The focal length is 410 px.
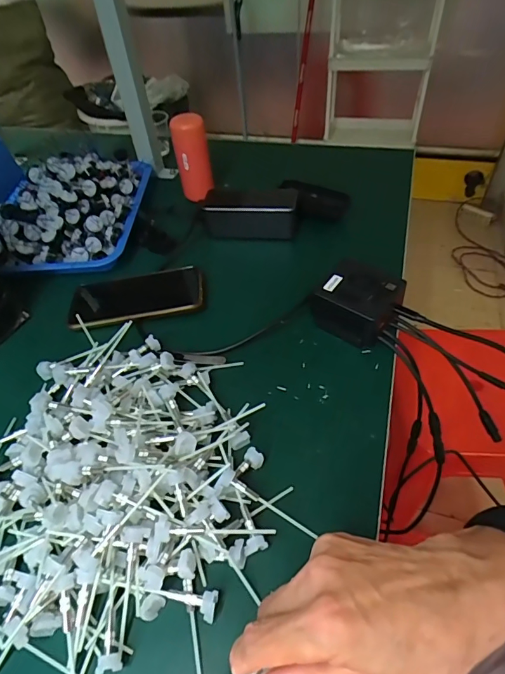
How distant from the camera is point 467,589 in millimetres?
210

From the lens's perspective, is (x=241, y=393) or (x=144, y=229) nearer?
(x=241, y=393)

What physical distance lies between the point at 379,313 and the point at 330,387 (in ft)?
0.302

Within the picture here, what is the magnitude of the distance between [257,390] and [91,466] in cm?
16.8

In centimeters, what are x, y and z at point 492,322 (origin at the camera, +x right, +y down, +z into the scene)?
(90.9, -5.6, 156.8)

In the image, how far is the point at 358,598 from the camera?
19.7 cm

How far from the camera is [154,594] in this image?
294 mm

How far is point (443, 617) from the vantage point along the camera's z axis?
0.198 meters

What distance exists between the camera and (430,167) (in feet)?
6.656

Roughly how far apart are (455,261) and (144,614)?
1.981 m

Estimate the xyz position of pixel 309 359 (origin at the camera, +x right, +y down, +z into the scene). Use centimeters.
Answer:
(6.1, 2.4, 44.5)

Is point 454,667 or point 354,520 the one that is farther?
point 354,520

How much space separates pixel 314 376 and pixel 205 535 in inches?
7.53

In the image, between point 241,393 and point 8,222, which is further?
point 8,222

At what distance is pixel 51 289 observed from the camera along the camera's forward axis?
0.538 metres

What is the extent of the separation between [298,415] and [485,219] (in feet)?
6.854

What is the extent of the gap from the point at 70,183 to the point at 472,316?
1.517m

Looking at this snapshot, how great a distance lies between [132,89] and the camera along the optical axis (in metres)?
0.630

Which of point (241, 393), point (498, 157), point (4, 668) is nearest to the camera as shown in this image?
point (4, 668)

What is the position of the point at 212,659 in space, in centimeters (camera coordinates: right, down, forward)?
(-2.7, 21.8, 28.0)

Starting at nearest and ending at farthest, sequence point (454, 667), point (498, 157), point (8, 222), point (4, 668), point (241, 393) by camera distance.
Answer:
1. point (454, 667)
2. point (4, 668)
3. point (241, 393)
4. point (8, 222)
5. point (498, 157)

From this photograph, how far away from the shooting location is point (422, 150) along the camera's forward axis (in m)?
2.084

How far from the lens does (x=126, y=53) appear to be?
1.946 feet
